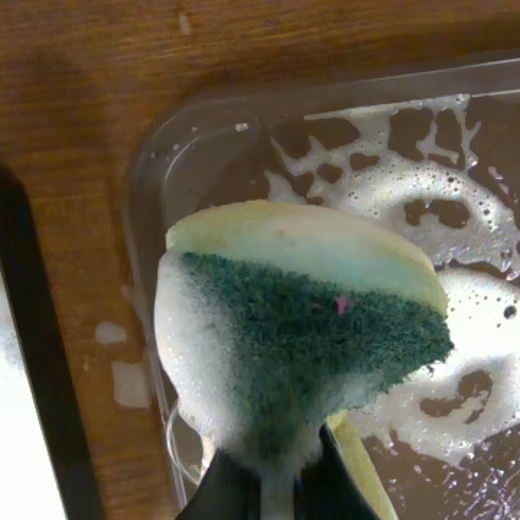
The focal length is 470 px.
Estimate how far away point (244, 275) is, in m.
0.076
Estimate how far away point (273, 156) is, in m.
0.210
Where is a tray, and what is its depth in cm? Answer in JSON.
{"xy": [499, 152], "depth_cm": 20.5}
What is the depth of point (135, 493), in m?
0.252
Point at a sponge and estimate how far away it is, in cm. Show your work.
Position in the image: (299, 312)
Opposite edges: (204, 211), (360, 406)
Apparent size = √((360 - 204)² + (406 - 211)²) = 250 px
Actual size ≈ 4.3 cm
Distance = focal length × actual size / apparent size = 470 × 4.3 / 250 = 8.1 cm
